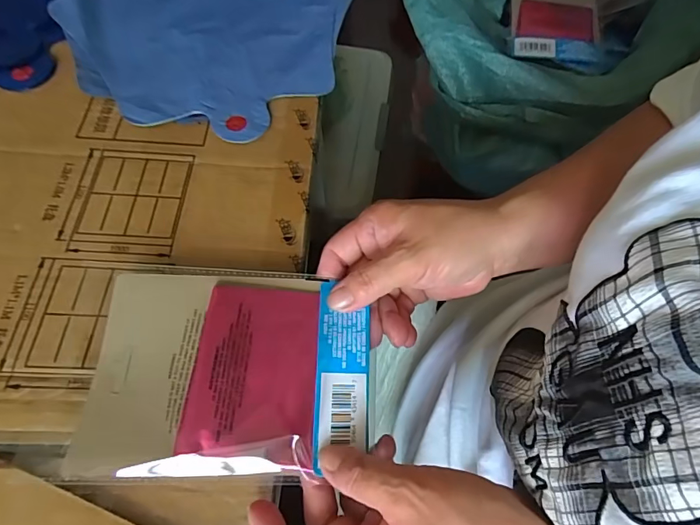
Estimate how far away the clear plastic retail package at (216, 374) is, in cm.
24.8
